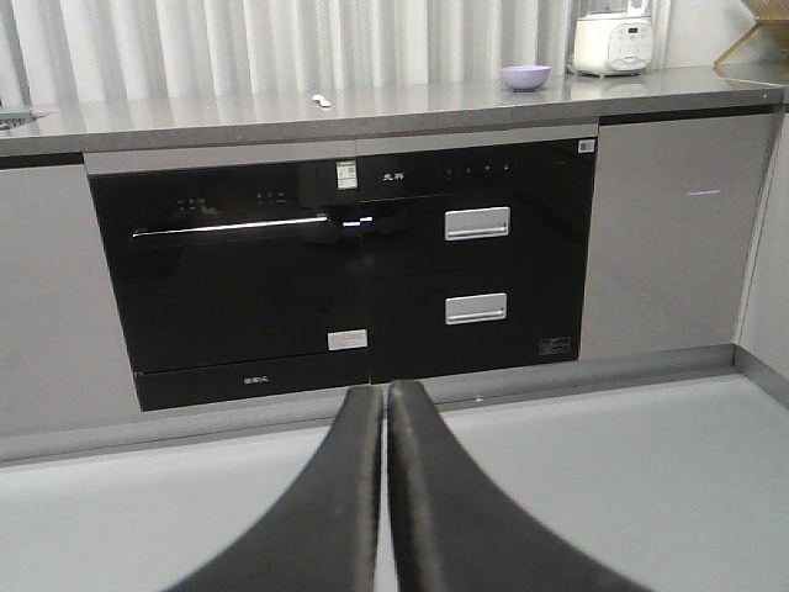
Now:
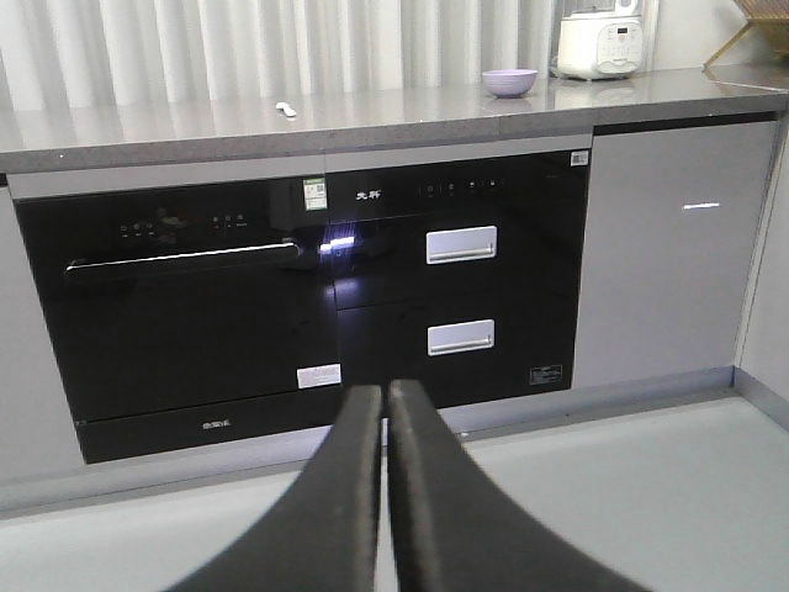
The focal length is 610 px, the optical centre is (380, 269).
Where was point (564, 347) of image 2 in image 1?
[571, 321]
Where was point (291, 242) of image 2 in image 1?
[325, 217]
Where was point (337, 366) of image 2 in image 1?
[363, 332]
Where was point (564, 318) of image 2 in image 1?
[571, 294]
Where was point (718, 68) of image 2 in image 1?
[727, 66]
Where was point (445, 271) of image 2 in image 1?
[462, 248]
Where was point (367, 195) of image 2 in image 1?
[393, 177]
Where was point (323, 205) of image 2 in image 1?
[354, 185]
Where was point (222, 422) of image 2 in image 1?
[261, 378]
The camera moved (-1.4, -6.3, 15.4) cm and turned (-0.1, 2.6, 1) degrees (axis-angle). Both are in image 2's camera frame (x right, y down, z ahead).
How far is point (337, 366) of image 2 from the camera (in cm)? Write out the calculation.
Same point in image 1: (363, 332)
Lens distortion: small
Without the rotation = (363, 332) rotated by (0.1, -2.6, -1) degrees = (336, 332)
Parallax in y = 332 - 366 = -34 px
Pixels from centre = 332 - 269 = 63 px
Depth = (focal length × move down - pixels from centre × move ahead) / parallax = (610 × (-6.3) - 63 × 15.4) / (-34) = (-3843 - 970.2) / (-34) = -4813.2 / (-34) = 141.6 cm
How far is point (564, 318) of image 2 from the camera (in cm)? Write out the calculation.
Same point in image 1: (571, 294)
Lens distortion: small
Without the rotation = (571, 294) rotated by (0.1, -2.6, -1) degrees = (541, 290)
Parallax in y = 290 - 318 = -28 px
Pixels from centre = 290 - 269 = 21 px
Depth = (focal length × move down - pixels from centre × move ahead) / parallax = (610 × (-6.3) - 21 × 15.4) / (-28) = (-3843 - 323.4) / (-28) = -4166.4 / (-28) = 148.8 cm
